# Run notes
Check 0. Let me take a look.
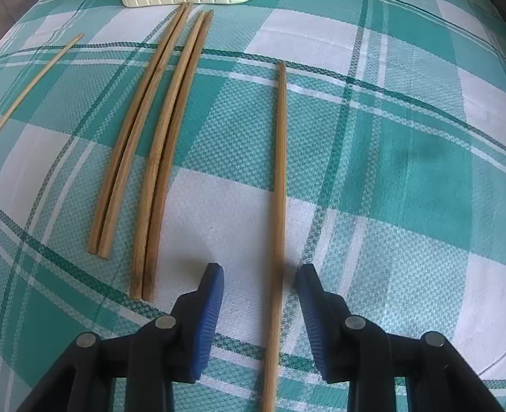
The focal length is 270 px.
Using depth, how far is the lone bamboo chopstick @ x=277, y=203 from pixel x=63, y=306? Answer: About 13.8 centimetres
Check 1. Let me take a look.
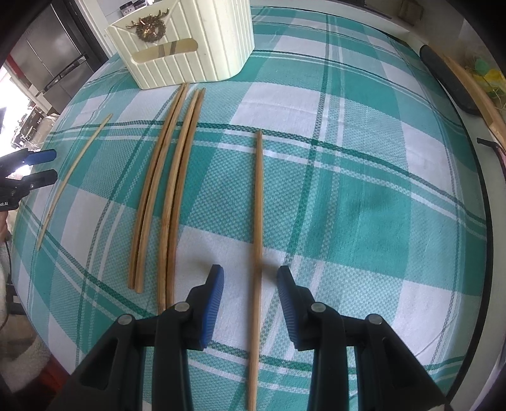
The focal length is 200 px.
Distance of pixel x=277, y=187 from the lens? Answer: About 14.3 centimetres
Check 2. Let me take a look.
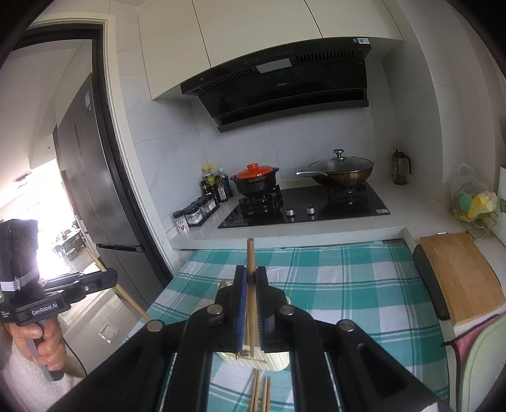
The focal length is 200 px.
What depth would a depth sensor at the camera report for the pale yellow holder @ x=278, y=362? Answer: About 29.2 centimetres
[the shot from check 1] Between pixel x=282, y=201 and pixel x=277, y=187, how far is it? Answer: About 1.2 centimetres
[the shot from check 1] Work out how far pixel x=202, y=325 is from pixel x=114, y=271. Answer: About 11.9 centimetres
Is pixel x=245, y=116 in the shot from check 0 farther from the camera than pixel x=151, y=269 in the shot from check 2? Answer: No
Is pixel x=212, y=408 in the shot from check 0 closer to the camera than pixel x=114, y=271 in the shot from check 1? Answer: Yes
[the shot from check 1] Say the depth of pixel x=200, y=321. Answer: About 7.1 centimetres
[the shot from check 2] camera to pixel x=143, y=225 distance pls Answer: About 82.7 centimetres
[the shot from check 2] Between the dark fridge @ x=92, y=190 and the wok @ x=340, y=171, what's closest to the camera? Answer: The wok
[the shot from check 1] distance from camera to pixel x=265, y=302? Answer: About 12.1 centimetres
